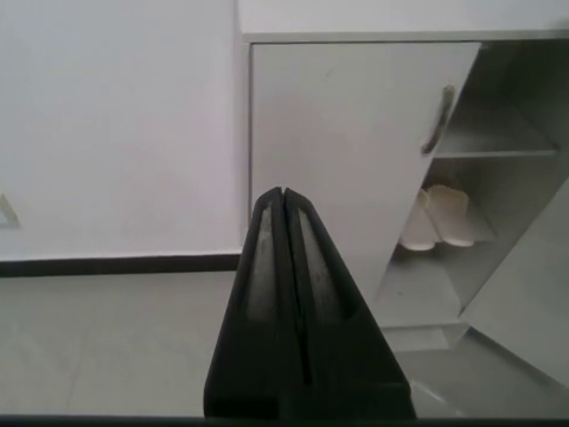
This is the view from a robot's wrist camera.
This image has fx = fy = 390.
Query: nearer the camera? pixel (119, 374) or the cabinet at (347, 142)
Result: the cabinet at (347, 142)
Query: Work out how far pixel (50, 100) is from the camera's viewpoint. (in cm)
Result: ~70.1 centimeters
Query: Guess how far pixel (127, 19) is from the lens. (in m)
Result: ~0.627 meters
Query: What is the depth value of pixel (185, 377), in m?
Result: ~0.919 meters
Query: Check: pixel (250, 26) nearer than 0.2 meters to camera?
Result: nope
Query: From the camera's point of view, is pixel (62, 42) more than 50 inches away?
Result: nope
